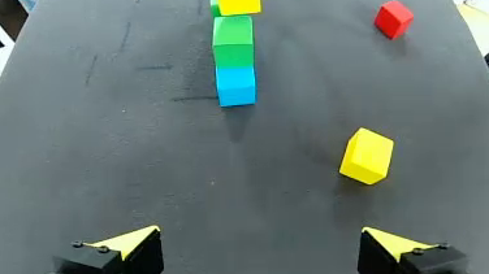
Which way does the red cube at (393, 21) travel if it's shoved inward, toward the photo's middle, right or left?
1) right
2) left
2
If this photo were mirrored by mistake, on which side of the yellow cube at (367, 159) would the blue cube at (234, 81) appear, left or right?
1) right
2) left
1
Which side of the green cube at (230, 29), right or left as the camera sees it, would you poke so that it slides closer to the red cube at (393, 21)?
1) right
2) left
2
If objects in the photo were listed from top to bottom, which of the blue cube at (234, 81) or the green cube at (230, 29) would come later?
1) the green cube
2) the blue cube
2
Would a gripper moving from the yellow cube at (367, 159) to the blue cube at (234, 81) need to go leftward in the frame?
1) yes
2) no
1
